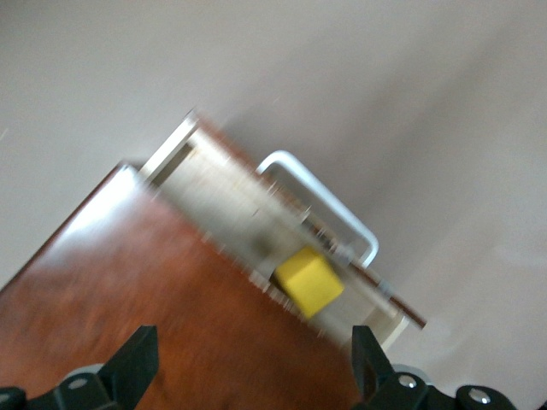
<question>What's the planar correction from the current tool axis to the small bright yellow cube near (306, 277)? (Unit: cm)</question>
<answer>4.1 cm to the right, then 2.4 cm down.</answer>
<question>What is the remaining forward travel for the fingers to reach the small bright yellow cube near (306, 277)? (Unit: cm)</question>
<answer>About 17.7 cm.</answer>
